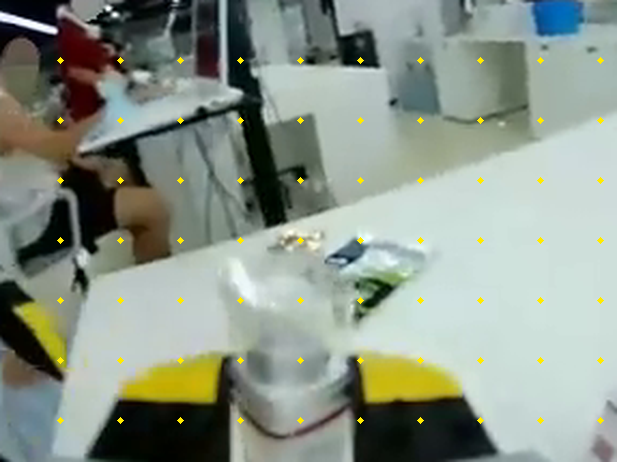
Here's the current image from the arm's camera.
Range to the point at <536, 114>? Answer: 275 centimetres
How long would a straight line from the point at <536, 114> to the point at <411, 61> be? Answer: 173 centimetres
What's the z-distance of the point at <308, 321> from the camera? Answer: 10 centimetres
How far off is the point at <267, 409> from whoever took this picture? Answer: 11 centimetres
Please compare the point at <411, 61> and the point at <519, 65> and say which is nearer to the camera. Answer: the point at <519, 65>
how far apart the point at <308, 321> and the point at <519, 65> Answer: 408 centimetres
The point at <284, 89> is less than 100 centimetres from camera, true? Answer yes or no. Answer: no
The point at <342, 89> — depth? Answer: 205 centimetres
